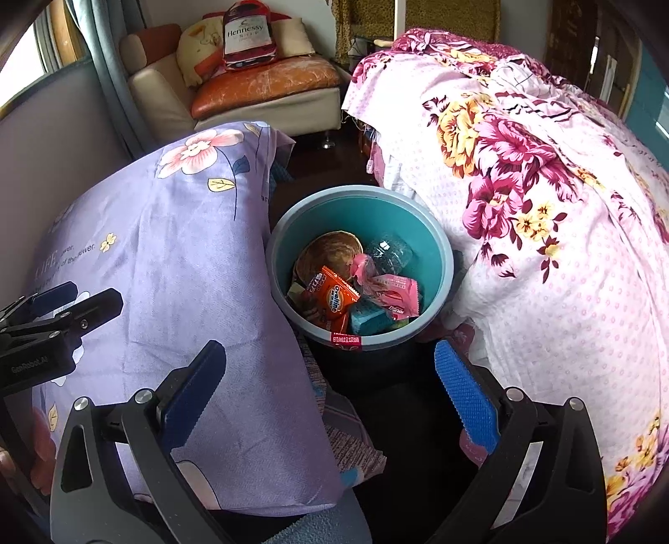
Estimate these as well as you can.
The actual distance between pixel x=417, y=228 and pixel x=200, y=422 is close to 353 mm.
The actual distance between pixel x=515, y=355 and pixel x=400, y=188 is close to 405 mm.
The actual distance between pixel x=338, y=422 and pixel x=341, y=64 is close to 1683 mm.
